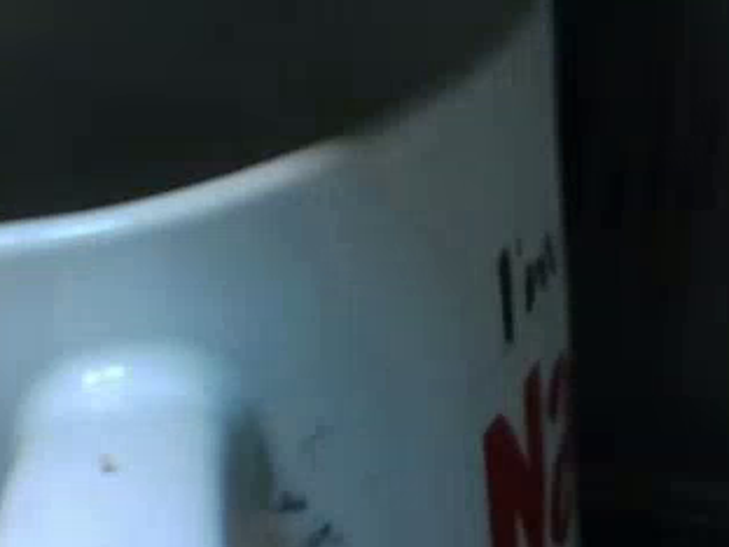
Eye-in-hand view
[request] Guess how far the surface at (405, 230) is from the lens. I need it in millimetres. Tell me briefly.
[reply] The surface at (405, 230) is at a depth of 113 millimeters.
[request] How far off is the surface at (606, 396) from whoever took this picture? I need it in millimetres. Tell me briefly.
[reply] Looking through the camera, the surface at (606, 396) is about 197 millimeters away.
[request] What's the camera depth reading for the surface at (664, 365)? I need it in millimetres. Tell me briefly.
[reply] The camera is separated from the surface at (664, 365) by 191 millimeters.
